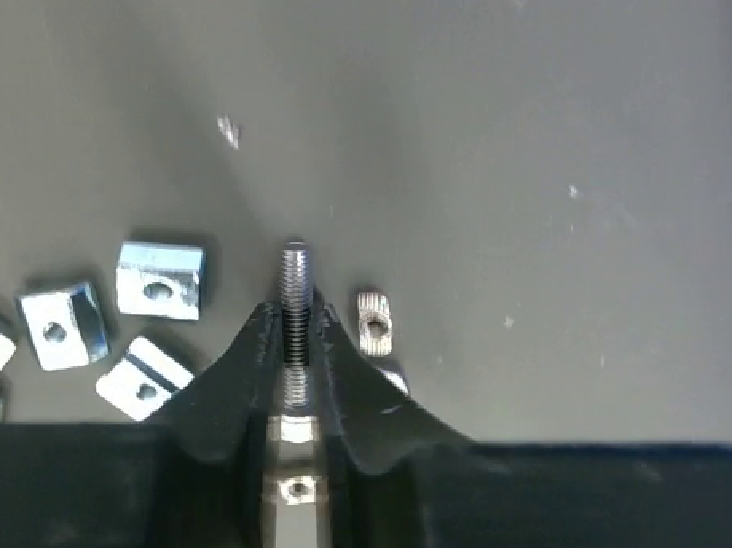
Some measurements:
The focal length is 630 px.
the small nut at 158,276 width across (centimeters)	2
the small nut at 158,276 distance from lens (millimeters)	140
